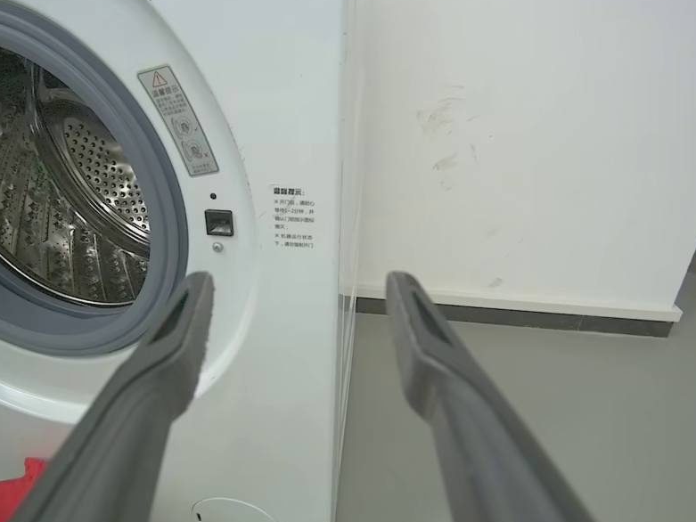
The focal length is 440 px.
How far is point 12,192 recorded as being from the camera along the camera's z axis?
0.650 m

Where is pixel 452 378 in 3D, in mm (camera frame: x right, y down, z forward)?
(19, 22, 84)

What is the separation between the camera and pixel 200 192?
0.335 m

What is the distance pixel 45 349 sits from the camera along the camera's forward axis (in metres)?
0.432

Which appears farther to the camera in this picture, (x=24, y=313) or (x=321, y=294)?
(x=24, y=313)

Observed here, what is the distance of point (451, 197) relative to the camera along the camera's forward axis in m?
0.927

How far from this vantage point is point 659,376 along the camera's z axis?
91.0 centimetres

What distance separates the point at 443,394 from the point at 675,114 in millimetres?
953

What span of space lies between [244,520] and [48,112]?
729mm

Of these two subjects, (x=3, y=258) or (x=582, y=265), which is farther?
(x=582, y=265)

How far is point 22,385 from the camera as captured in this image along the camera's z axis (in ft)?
1.522

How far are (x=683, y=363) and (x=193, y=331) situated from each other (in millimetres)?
1127

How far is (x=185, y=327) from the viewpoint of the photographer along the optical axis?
86 mm

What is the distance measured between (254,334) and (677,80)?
2.769ft

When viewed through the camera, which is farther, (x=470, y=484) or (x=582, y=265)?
(x=582, y=265)

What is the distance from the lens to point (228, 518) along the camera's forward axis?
51.5 centimetres

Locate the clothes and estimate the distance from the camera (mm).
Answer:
(2, 501), 434 mm

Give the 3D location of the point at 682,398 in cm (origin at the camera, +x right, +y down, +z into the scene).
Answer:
(60.9, 25.3, 85.9)
